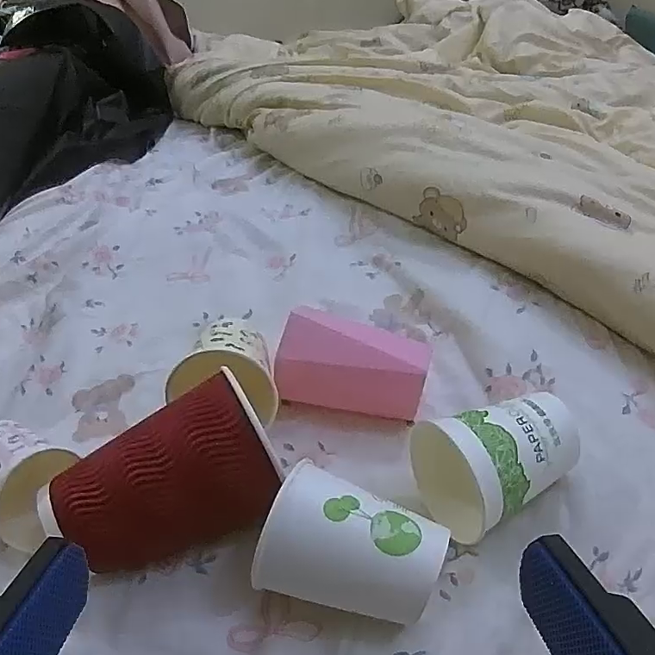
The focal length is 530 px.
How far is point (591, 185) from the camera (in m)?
0.423
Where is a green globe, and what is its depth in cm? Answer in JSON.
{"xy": [394, 531], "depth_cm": 23.2}
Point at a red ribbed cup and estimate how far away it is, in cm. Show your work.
Position in the image: (188, 477)
Endpoints: (129, 428), (202, 545)
Apparent span = √((202 - 129)² + (545 - 428)²) = 138 px
Physical span ≈ 7.3 cm
Distance from the camera = focal length · physical span / apparent span = 530 · 7.3 / 138 = 28.0 cm
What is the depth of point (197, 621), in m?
0.264
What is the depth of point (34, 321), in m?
0.455
